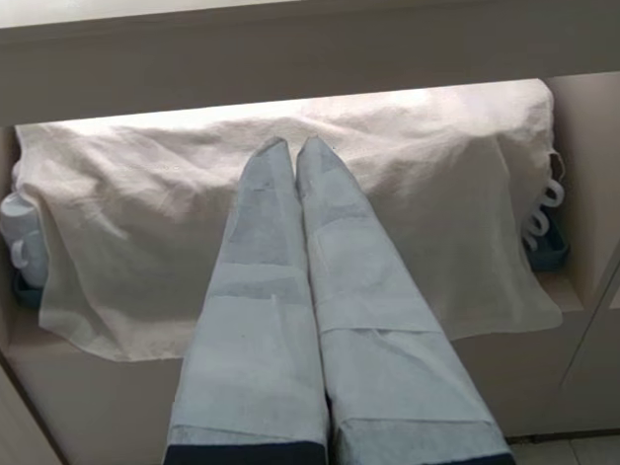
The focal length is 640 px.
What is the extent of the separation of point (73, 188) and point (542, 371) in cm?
74.5

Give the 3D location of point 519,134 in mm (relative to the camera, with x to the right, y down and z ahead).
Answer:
(265, -127, 851)

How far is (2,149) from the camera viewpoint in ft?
2.818

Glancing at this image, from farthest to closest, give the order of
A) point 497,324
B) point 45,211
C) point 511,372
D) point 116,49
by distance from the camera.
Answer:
point 511,372, point 497,324, point 45,211, point 116,49

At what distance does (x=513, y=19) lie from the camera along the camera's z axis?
1.851 ft

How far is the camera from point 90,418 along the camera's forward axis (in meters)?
0.996

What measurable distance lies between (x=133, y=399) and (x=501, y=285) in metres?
0.552

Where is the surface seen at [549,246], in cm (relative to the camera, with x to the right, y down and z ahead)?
(32.9, 1.7, 94.0)

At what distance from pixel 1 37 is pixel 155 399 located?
62.1cm

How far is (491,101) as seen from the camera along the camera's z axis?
0.871 meters

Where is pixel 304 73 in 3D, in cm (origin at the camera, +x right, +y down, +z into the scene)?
(-0.7, -14.4, 57.7)

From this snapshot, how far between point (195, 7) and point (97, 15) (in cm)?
8.4

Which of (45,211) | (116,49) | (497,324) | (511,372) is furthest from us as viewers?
(511,372)

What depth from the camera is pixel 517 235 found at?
2.937ft

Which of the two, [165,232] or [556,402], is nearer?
[165,232]

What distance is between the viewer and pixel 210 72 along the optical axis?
0.561 m

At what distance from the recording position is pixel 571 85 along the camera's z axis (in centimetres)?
87.5

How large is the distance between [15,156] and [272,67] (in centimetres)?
51.8

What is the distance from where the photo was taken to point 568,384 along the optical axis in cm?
106.7

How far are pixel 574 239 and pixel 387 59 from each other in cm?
47.4

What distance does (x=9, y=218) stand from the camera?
808mm

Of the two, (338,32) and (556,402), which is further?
(556,402)
